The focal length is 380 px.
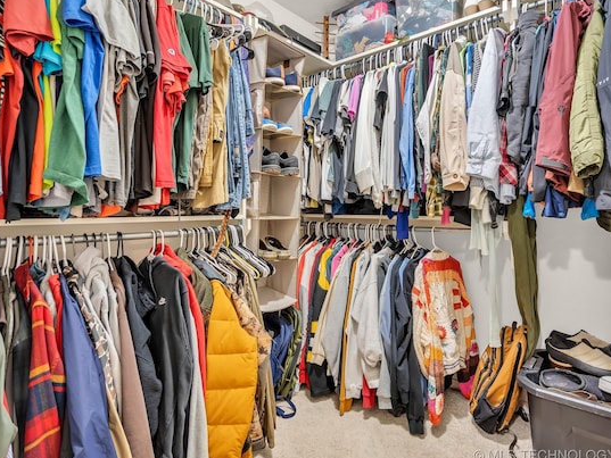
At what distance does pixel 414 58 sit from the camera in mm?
2015

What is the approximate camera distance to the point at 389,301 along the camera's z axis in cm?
196

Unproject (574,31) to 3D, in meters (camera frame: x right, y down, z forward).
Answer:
(0.98, -0.72, 1.33)

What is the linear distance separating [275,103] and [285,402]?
5.56 ft

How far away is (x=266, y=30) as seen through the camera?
1881 millimetres

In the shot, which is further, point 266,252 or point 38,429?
point 266,252

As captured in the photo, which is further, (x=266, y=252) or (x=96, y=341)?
(x=266, y=252)

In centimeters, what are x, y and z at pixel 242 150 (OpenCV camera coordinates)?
(-25, -31, 150)

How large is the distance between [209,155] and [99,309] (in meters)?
0.62

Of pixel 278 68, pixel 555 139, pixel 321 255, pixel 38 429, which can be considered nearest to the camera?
pixel 38 429

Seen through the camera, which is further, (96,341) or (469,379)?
(469,379)

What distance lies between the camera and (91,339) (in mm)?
1065

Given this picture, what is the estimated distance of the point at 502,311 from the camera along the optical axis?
208cm

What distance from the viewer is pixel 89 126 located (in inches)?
40.9

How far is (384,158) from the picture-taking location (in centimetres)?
193

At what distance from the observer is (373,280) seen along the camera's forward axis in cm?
202

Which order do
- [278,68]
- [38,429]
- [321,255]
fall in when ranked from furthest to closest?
[321,255] > [278,68] > [38,429]

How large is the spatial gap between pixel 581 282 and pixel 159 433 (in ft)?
6.50

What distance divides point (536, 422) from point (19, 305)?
1.90 metres

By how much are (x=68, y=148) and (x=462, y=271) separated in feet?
6.64

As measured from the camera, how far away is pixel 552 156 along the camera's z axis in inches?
50.3

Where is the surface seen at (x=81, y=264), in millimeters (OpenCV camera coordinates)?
(-736, 116, 1260)

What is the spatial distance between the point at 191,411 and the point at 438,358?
121 centimetres
